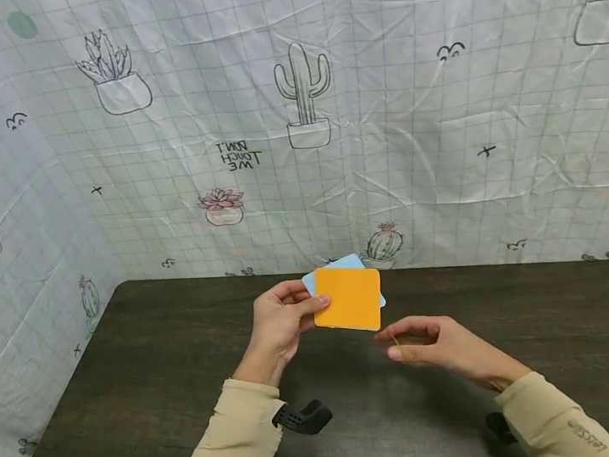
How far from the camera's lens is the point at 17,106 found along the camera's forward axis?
521mm

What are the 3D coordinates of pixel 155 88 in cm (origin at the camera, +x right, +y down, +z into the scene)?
(-20.6, -21.6, 53.1)

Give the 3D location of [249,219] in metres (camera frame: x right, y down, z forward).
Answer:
(-0.095, -0.017, 0.699)

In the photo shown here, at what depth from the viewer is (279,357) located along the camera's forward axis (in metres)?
0.49

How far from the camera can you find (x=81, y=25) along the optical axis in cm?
46.4

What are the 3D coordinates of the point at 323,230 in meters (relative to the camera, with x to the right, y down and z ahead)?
(0.030, 0.003, 0.714)

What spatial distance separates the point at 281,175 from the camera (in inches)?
24.84

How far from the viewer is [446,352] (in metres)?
0.50

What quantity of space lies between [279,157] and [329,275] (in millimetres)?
204

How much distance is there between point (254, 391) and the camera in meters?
0.45

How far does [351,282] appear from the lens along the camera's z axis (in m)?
0.53

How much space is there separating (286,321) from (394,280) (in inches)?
13.28

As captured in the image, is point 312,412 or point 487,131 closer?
point 312,412

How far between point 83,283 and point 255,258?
0.31 metres

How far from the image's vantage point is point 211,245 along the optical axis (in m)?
0.73

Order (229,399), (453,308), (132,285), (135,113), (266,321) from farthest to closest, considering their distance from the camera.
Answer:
(132,285)
(453,308)
(135,113)
(266,321)
(229,399)

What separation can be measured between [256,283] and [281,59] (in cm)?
46.2

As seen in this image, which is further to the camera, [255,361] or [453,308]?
[453,308]

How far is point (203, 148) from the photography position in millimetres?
601

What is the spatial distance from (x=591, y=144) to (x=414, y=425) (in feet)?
1.55

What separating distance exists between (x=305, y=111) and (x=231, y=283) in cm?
40.5

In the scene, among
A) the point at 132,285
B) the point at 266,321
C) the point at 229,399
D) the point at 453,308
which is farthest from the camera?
the point at 132,285

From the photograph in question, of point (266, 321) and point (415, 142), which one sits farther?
point (415, 142)
